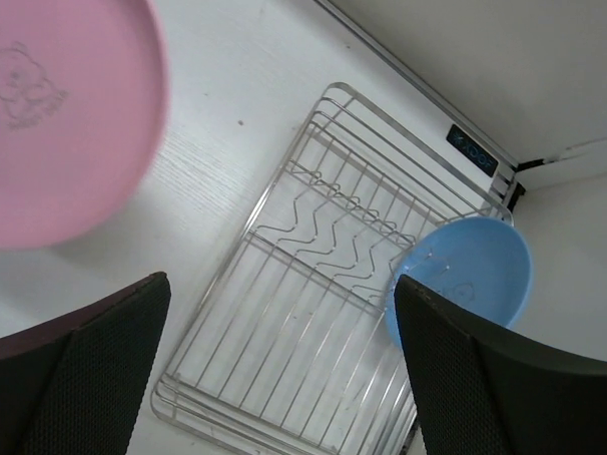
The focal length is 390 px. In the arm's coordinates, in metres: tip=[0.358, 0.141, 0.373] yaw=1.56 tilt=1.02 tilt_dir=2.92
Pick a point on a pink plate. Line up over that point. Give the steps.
Pink plate: pixel (48, 112)
Spot straight below the gripper: (198, 277)
Error right in the picture: about -0.117 m
Error up in the picture: about 0.104 m
Picture right, in the arm's axes = (cos(yaw), sin(yaw)) = (cos(1.56), sin(1.56)) = (0.011, 1.000)
Picture up, in the arm's axes = (-sin(yaw), cos(yaw)) = (-1.000, 0.011)
Move = error right * picture right + error up * picture up = -0.117 * (0.011, 1.000) + 0.104 * (-1.000, 0.011) = (-0.105, -0.116) m
Goal = tip + move = (0.358, 0.141) + (-0.105, -0.116) = (0.253, 0.025) m
Length of the move = sqrt((-0.105)^2 + (-0.116)^2) = 0.156 m
Lined up before moving (within 0.02 m)? 0.156 >= 0.02, so no
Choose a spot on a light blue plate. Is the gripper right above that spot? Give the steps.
Light blue plate: pixel (468, 272)
Spot straight below the gripper: (198, 277)
Error right in the picture: about 0.319 m
Error up in the picture: about 0.009 m
Picture right, in the arm's axes = (cos(yaw), sin(yaw)) = (cos(1.56), sin(1.56)) = (0.011, 1.000)
Picture up, in the arm's axes = (-sin(yaw), cos(yaw)) = (-1.000, 0.011)
Move = error right * picture right + error up * picture up = 0.319 * (0.011, 1.000) + 0.009 * (-1.000, 0.011) = (-0.005, 0.319) m
Goal = tip + move = (0.358, 0.141) + (-0.005, 0.319) = (0.353, 0.460) m
Length of the move = sqrt((-0.005)^2 + 0.319^2) = 0.319 m
Lined up (within 0.02 m)? 0.319 >= 0.02, so no
